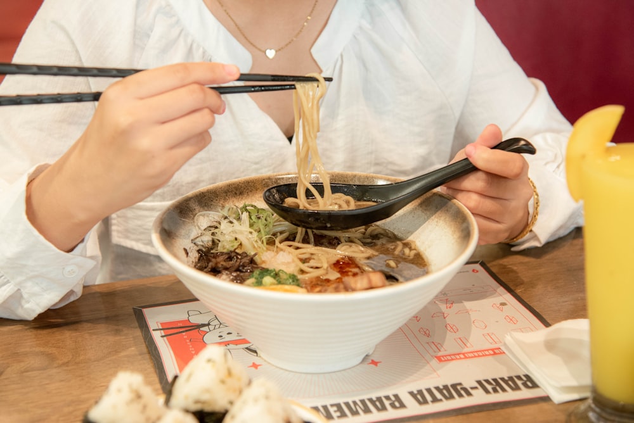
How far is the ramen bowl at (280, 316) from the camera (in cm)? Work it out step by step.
Endpoints: (153, 221), (468, 260)
Physical span ≈ 22.7 cm
Span in pixels = sqrt((468 - 153)^2 + (260 - 221)^2) = 317 px
Focal length ≈ 1170 px
Depth = focal length * physical span / span in pixels = 1170 * 22.7 / 317 = 83.8 cm
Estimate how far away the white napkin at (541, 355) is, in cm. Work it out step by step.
Endpoints: (503, 350), (590, 351)
Physical span ≈ 6.5 cm
Span in pixels = sqrt((590 - 503)^2 + (351 - 350)^2) = 87 px
Depth = focal length * physical span / span in pixels = 1170 * 6.5 / 87 = 87.4 cm
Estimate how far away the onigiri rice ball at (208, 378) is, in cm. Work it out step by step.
Endpoints: (174, 381), (249, 381)
Physical span ≈ 4.6 cm
Span in pixels = 249 - 174 = 75 px
Depth = focal length * physical span / span in pixels = 1170 * 4.6 / 75 = 71.8 cm
